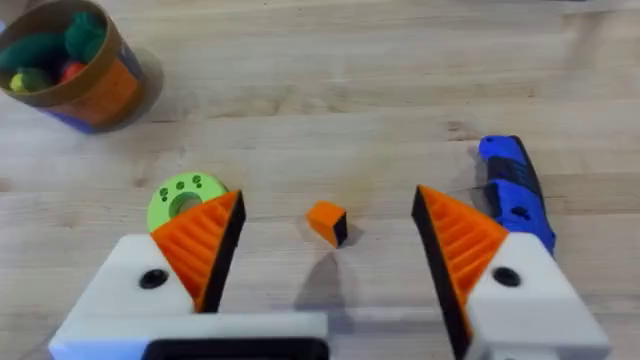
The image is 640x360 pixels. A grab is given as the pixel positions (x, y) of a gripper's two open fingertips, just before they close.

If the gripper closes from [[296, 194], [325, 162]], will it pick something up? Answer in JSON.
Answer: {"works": false, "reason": "misses"}

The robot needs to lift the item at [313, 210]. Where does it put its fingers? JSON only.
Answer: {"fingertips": [[312, 237], [340, 200]]}

